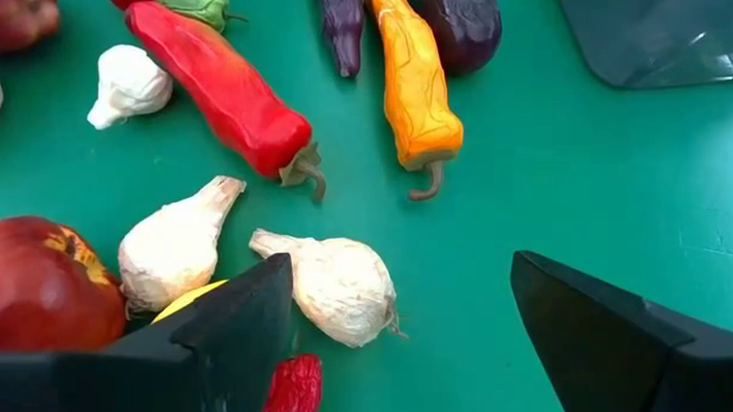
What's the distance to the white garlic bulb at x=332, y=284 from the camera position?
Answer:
15.2 centimetres.
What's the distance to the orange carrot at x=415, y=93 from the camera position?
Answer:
20.0 centimetres.
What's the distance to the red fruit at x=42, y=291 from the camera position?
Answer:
11.4 centimetres.
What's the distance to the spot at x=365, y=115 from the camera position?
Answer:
22.5 centimetres.
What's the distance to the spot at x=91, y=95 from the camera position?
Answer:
20.3 centimetres.
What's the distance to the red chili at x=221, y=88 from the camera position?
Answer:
18.7 centimetres.
